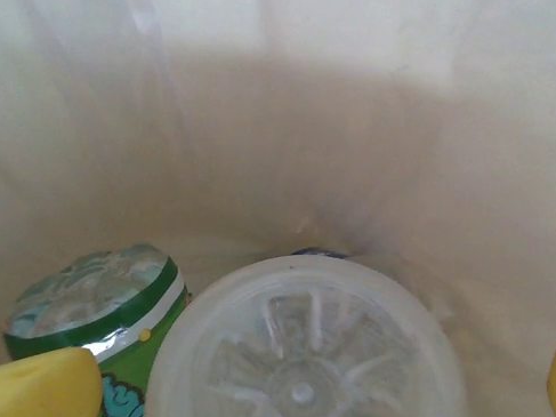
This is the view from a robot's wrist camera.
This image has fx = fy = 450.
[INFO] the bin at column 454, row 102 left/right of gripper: right
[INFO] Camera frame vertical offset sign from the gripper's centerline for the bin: up
